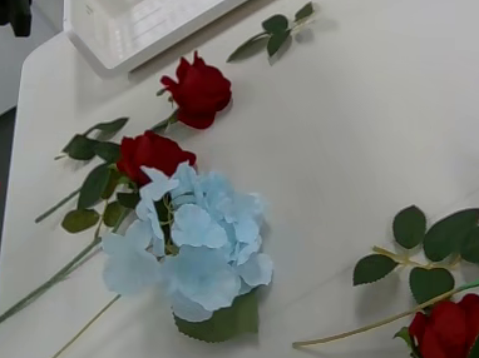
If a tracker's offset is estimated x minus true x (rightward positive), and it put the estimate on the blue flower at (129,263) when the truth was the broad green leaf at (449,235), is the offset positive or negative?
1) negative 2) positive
1) negative
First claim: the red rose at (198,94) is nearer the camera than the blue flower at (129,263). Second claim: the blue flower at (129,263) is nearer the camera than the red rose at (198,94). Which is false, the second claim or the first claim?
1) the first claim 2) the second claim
1) the first claim
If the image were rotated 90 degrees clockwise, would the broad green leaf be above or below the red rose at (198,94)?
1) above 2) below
2) below
